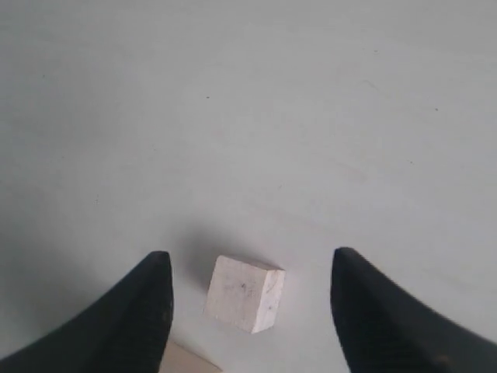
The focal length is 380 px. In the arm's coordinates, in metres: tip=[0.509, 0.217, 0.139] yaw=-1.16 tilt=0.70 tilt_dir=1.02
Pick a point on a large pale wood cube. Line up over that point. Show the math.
Large pale wood cube: at (245, 289)
Spot straight below the gripper: (349, 265)
Error right in the picture ≈ -0.060 m
Error up in the picture ≈ -0.015 m
Picture right, in the arm's axes = (cos(yaw), sin(yaw)) = (cos(-1.16), sin(-1.16)) = (0.399, -0.917)
Picture up, in the arm's axes = (-sin(yaw), cos(yaw)) = (0.917, 0.399)
Move = error right × picture right + error up × picture up = -0.060 × (0.399, -0.917) + (-0.015) × (0.917, 0.399) = (-0.038, 0.049) m
Target = tip + move = (0.509, 0.217) + (-0.038, 0.049) = (0.471, 0.266) m
Distance to move = √((-0.038)² + 0.049²) = 0.062 m
Lined up before the move (within 0.02 m)? 0.062 ≥ 0.02, so no
